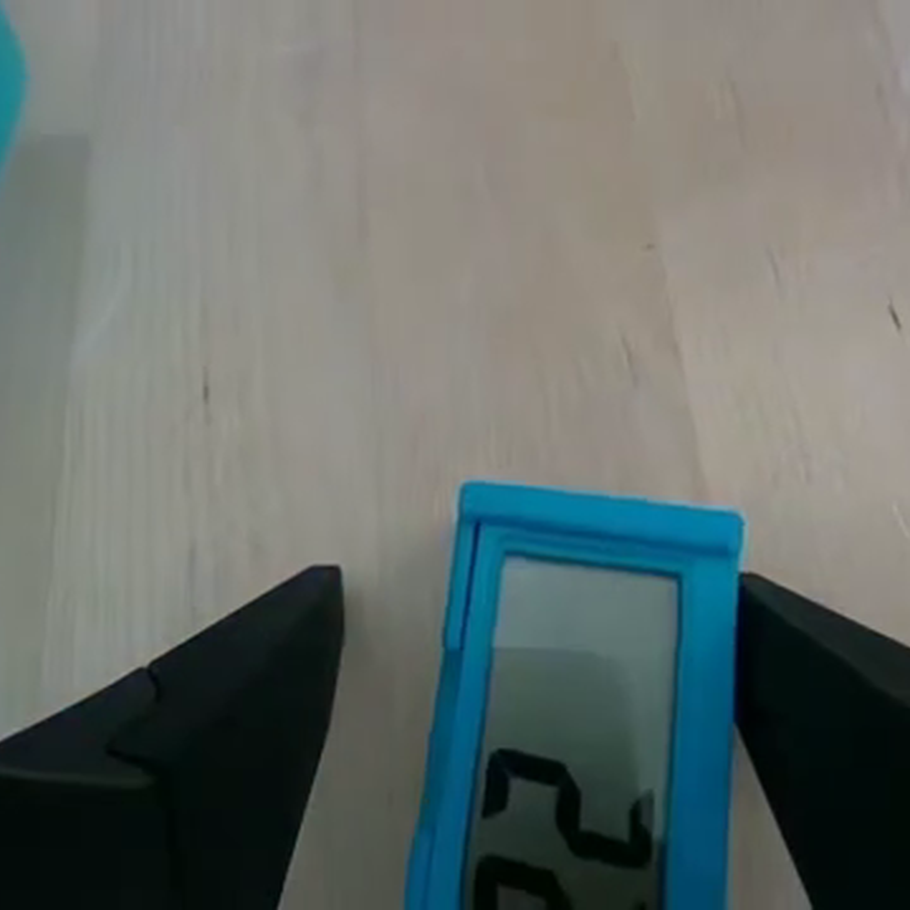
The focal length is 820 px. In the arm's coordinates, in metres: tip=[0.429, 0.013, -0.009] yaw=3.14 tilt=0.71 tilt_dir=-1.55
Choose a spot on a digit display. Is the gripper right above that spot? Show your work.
Digit display: pixel (585, 721)
Going straight down, the gripper lands at: (527, 606)
Error right in the picture: about 0.005 m
Error up in the picture: about -0.016 m
Picture right, in the arm's axes = (cos(yaw), sin(yaw)) = (cos(3.14), sin(3.14)) = (-1.000, 0.002)
Picture up, in the arm's axes = (-sin(yaw), cos(yaw)) = (-0.002, -1.000)
Move = error right * picture right + error up * picture up = 0.005 * (-1.000, 0.002) + (-0.016) * (-0.002, -1.000) = (-0.005, 0.016) m
Target = tip + move = (0.429, 0.013) + (-0.005, 0.016) = (0.424, 0.029) m
Distance to move = sqrt((-0.005)^2 + 0.016^2) = 0.017 m
Lined up (within 0.02 m)? 0.017 < 0.02, so yes
